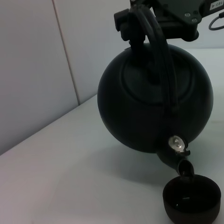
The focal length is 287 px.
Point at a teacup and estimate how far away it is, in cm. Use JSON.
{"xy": [191, 200], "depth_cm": 28.1}
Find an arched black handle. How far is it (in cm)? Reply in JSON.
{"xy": [155, 42], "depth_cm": 23.2}
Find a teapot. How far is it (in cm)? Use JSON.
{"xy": [153, 103], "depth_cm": 26.5}
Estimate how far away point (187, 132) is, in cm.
27.4
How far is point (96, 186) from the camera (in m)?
0.327
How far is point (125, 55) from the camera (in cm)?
29.1
